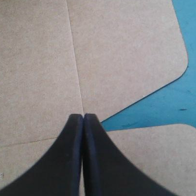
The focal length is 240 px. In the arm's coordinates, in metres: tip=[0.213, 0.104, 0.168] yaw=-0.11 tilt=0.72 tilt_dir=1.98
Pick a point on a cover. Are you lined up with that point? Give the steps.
Cover: pixel (173, 52)
Where the gripper would land if lowered straight down: (123, 131)
Gap right in the image ~ 0.043 m
Gap up in the image ~ 0.065 m
Image right, in the arm's axes = (cos(yaw), sin(yaw)) = (cos(-0.11), sin(-0.11)) = (0.994, -0.110)
Image up, in the arm's axes = (-sin(yaw), cos(yaw)) = (0.110, 0.994)
Move = gap right * image right + gap up * image up = 0.043 * (0.994, -0.110) + 0.065 * (0.110, 0.994) = (0.050, 0.060) m
Target = tip + move = (0.213, 0.104) + (0.050, 0.060) = (0.263, 0.164) m
Length of the move = sqrt(0.050**2 + 0.060**2) = 0.078 m
Lined up (within 0.02 m)? 0.078 >= 0.02, so no
